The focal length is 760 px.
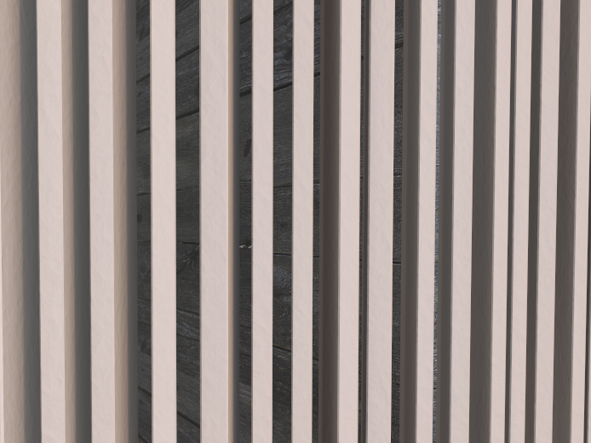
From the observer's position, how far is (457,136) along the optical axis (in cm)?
52

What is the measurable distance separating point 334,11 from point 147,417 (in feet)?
6.96

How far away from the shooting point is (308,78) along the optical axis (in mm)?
456

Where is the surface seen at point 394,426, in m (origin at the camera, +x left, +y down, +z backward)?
(-0.16, 0.33, -1.21)

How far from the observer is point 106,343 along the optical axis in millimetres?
400

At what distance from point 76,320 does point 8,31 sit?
153mm

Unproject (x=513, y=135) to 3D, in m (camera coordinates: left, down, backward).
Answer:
(-0.16, -0.06, -0.54)

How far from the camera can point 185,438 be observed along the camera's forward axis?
209cm

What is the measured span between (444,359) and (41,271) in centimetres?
29

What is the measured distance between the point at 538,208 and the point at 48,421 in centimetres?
37

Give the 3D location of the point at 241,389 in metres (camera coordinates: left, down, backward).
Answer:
(0.13, 0.39, -1.75)

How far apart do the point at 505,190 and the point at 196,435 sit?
1659 mm

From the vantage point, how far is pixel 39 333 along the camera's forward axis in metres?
0.42

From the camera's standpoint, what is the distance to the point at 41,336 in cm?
39

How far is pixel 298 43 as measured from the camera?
0.46 meters

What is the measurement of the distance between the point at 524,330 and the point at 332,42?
9.6 inches

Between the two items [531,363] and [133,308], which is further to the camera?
[531,363]

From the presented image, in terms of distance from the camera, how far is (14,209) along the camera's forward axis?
0.39m

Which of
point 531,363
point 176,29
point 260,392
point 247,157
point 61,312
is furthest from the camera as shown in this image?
point 176,29

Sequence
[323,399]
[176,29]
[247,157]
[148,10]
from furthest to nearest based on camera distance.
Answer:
[148,10]
[176,29]
[247,157]
[323,399]

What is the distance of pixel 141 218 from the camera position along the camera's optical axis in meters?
2.45

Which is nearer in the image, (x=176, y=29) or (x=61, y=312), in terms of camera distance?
(x=61, y=312)
